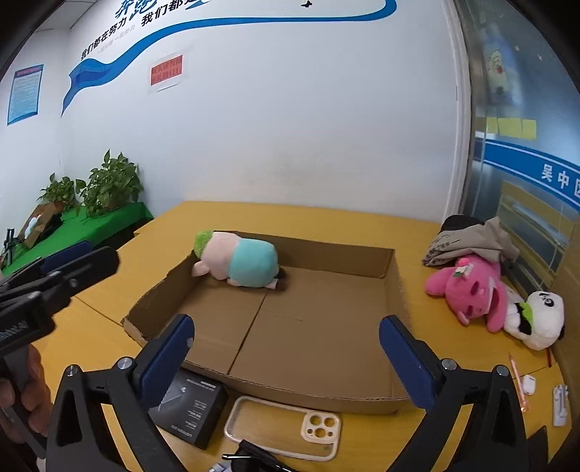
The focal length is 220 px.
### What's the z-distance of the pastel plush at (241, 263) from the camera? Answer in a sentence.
It's about 43.8cm away.

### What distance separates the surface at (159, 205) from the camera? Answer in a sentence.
It's about 109.2cm away.

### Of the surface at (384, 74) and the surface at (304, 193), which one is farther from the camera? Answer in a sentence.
The surface at (304, 193) is more distant.

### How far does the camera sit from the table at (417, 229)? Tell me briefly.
Somewhere near 76.6cm.

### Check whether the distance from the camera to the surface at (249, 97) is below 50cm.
No

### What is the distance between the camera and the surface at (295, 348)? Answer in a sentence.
The surface at (295, 348) sits about 34.9cm away.

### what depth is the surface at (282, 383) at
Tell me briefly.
Close to 29.1cm.

